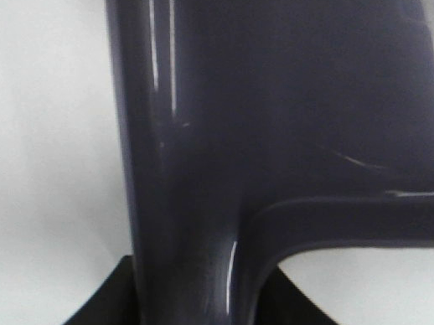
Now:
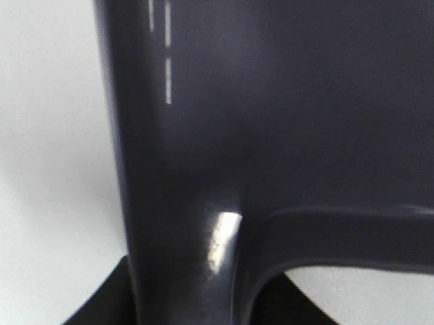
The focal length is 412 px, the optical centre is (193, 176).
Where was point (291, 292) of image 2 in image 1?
on the gripper
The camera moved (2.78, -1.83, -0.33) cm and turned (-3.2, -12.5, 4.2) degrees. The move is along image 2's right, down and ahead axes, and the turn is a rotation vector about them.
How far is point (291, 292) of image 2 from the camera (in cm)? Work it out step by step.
Match in image 1: it moves with the camera, so can't triangulate
Depth by eye ≈ 9.4 cm
